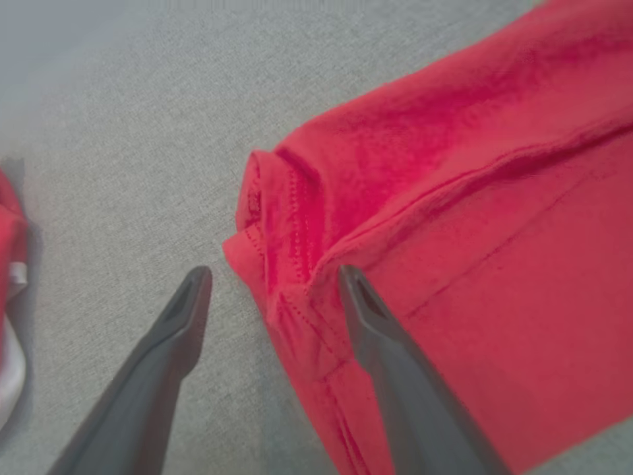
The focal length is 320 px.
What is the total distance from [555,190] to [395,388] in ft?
0.339

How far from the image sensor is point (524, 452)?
10.9 cm

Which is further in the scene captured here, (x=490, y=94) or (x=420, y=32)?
(x=420, y=32)

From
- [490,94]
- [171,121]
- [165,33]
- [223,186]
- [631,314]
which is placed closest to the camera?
[631,314]

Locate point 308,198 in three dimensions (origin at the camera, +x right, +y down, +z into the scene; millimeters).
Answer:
(-3, -14, 121)

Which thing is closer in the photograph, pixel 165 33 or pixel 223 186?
pixel 223 186

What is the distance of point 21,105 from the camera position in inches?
9.72

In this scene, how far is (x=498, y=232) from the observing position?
0.125 metres

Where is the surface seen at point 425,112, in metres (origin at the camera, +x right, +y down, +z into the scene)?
(0.043, -0.049, 0.132)

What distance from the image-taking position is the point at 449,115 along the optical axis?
135 mm

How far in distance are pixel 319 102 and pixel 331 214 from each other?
0.245 feet

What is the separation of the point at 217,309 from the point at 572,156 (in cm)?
15.2

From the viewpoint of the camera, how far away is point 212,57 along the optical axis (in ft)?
0.649

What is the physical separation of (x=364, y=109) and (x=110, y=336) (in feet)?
0.497

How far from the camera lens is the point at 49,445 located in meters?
0.135

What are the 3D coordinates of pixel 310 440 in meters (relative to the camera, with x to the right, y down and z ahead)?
(-0.002, 0.076, 0.124)

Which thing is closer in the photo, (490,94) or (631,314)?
(631,314)

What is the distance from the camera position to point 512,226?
0.126 meters

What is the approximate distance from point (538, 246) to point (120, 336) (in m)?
0.177

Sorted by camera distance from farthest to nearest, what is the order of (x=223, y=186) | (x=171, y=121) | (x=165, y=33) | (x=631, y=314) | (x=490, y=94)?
1. (x=165, y=33)
2. (x=171, y=121)
3. (x=223, y=186)
4. (x=490, y=94)
5. (x=631, y=314)

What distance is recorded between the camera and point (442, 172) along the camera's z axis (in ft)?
0.406

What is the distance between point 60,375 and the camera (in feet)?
0.474
